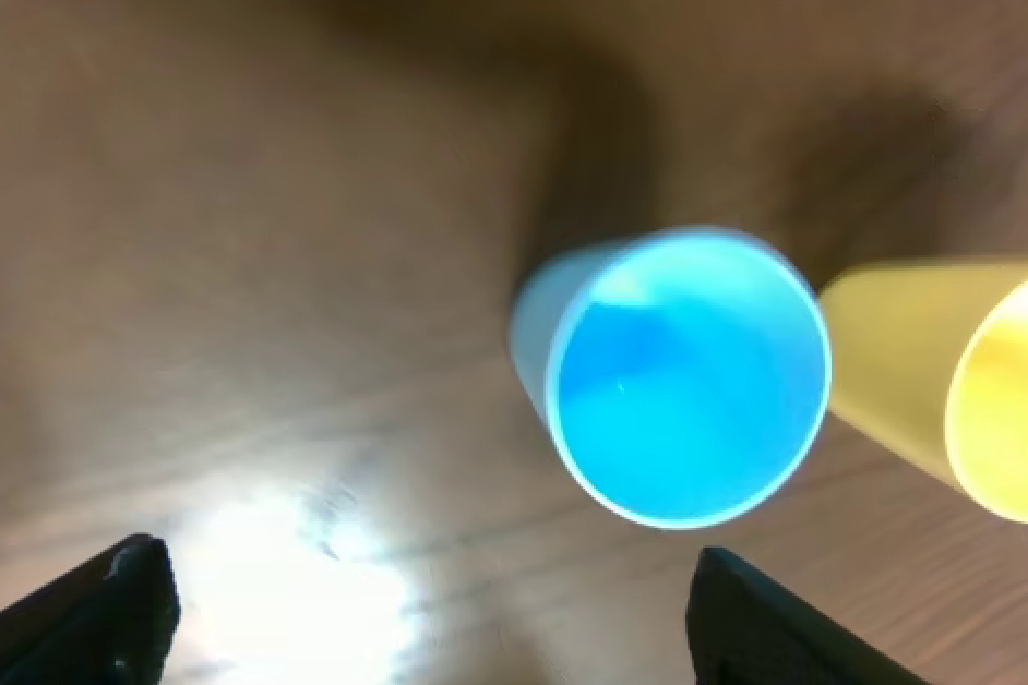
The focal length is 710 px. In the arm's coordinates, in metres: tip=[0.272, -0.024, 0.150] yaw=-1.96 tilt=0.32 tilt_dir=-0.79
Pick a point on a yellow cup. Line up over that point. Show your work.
Yellow cup: at (943, 337)
Where the gripper would land: (365, 379)
Error right in the image: about 0.158 m
Error up in the image: about 0.023 m
Image right, in the arm's axes = (cos(yaw), sin(yaw)) = (cos(-1.96), sin(-1.96)) = (-0.379, -0.925)
Image up, in the arm's axes = (-sin(yaw), cos(yaw)) = (0.925, -0.379)
Move = error right * image right + error up * image up = 0.158 * (-0.379, -0.925) + 0.023 * (0.925, -0.379) = (-0.039, -0.155) m
New position = tip + move = (0.272, -0.024) + (-0.039, -0.155) = (0.233, -0.179) m
Length of the move = sqrt((-0.039)^2 + (-0.155)^2) = 0.160 m
Lined up already (within 0.02 m)? 0.160 >= 0.02, so no
